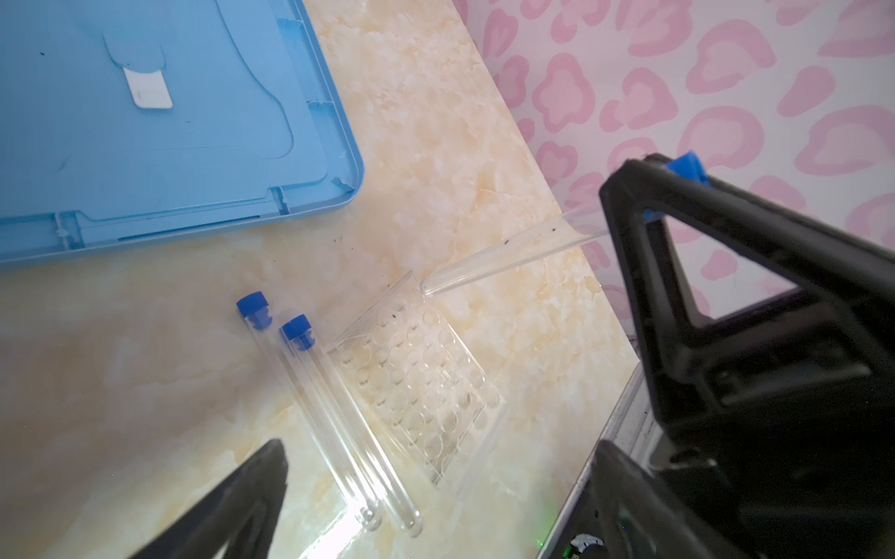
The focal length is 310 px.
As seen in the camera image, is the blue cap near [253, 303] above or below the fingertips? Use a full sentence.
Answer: In the camera image, the blue cap near [253, 303] is above the fingertips.
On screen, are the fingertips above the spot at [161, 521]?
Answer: Yep.
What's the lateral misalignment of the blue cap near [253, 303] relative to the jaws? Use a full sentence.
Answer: Measured sideways from the fingers, the position of the blue cap near [253, 303] is 112 mm left.
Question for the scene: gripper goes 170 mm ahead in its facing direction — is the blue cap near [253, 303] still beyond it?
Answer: nope
